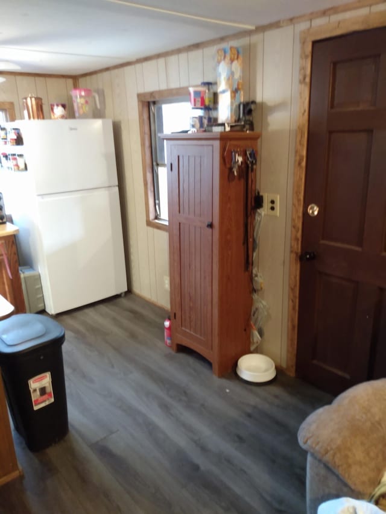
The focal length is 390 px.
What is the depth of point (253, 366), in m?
2.639
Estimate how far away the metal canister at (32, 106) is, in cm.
327.0
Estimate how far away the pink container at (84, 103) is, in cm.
358.2
